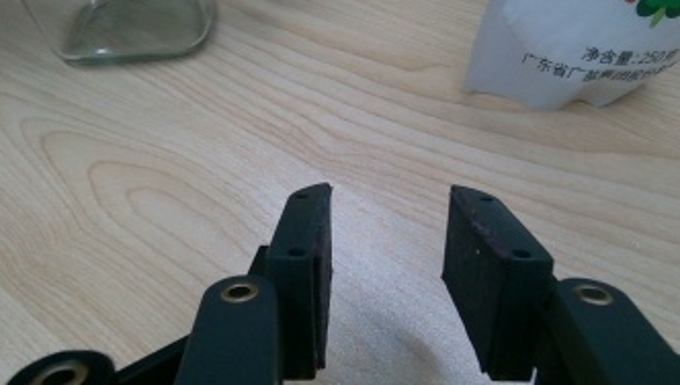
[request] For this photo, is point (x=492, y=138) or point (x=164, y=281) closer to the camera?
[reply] That's point (x=164, y=281).
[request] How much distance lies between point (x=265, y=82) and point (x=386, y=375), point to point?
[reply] The distance is about 13.3 centimeters.
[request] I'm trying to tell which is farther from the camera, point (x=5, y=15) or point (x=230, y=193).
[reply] Point (x=5, y=15), I'd say.
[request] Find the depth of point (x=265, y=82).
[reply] Looks like 19.5 centimeters.
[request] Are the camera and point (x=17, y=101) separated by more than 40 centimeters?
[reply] no
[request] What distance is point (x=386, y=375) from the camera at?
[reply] Somewhere near 11.3 centimeters.
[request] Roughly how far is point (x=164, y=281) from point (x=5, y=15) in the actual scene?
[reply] ~19.8 centimeters
